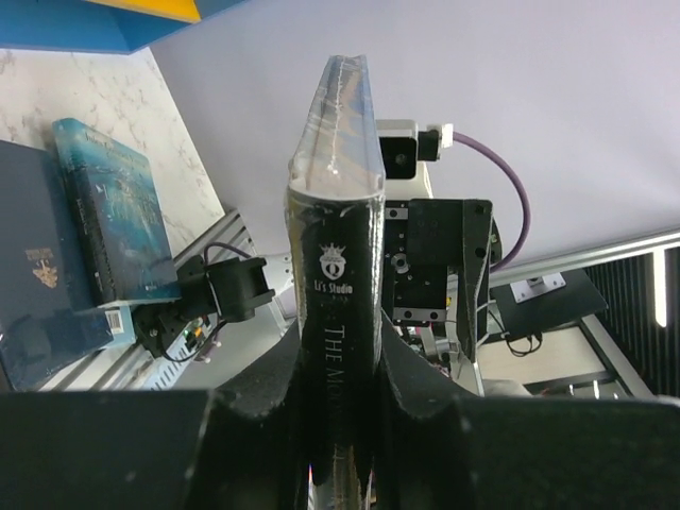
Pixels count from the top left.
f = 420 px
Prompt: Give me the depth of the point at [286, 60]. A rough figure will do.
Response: around 29 inches

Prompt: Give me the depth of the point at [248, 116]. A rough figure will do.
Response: around 32 inches

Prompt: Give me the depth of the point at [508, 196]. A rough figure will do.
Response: around 32 inches

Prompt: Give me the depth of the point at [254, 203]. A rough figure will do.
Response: around 35 inches

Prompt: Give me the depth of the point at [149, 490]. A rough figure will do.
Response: around 1 inch

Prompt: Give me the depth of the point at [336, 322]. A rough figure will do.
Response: around 3 inches

